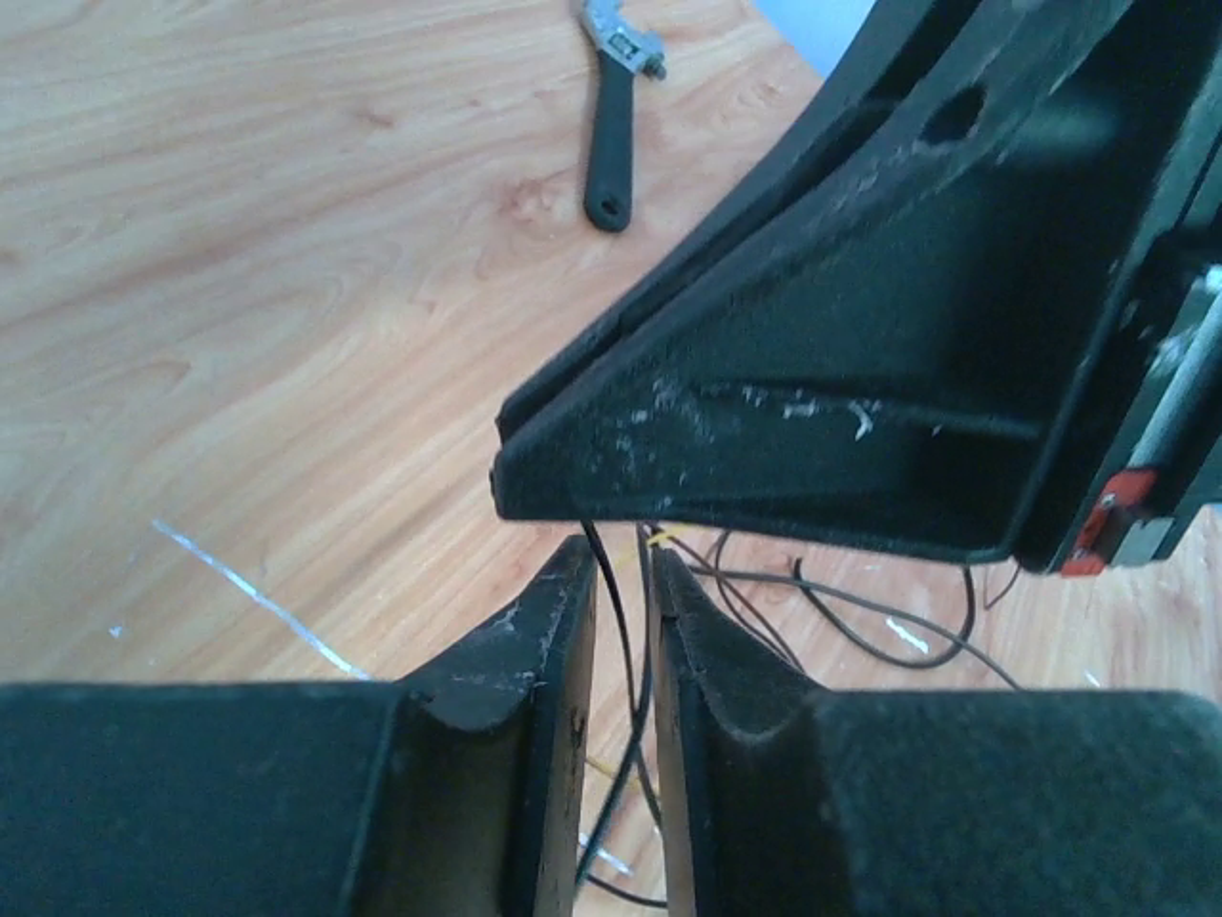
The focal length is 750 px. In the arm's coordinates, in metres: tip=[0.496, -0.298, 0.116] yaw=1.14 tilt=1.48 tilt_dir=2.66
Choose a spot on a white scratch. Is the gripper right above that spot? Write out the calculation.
White scratch: at (188, 545)
Going straight down, the gripper lands at: (618, 558)
Offset right in the picture ≈ -0.085 m
Offset up in the picture ≈ 0.024 m
Picture right, in the arm's axes = (cos(yaw), sin(yaw)) = (cos(1.14), sin(1.14)) = (0.418, 0.909)
Picture up, in the arm's axes = (-sin(yaw), cos(yaw)) = (-0.909, 0.418)
Move = offset right * picture right + offset up * picture up = -0.085 * (0.418, 0.909) + 0.024 * (-0.909, 0.418) = (-0.057, -0.067) m
New position = tip + move = (0.496, -0.298) + (-0.057, -0.067) = (0.439, -0.365) m
Length of the move = sqrt((-0.057)^2 + (-0.067)^2) = 0.088 m
Lined up (within 0.02 m)? 0.088 >= 0.02, so no
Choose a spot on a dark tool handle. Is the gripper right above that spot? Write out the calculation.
Dark tool handle: at (608, 180)
Going straight down, the gripper lands at: (618, 558)
Offset right in the picture ≈ 0.029 m
Offset up in the picture ≈ 0.246 m
Picture right, in the arm's axes = (cos(yaw), sin(yaw)) = (cos(1.14), sin(1.14)) = (0.418, 0.909)
Picture up, in the arm's axes = (-sin(yaw), cos(yaw)) = (-0.909, 0.418)
Move = offset right * picture right + offset up * picture up = 0.029 * (0.418, 0.909) + 0.246 * (-0.909, 0.418) = (-0.211, 0.129) m
New position = tip + move = (0.496, -0.298) + (-0.211, 0.129) = (0.285, -0.169) m
Length of the move = sqrt((-0.211)^2 + 0.129^2) = 0.247 m
Lined up (within 0.02 m)? 0.247 >= 0.02, so no
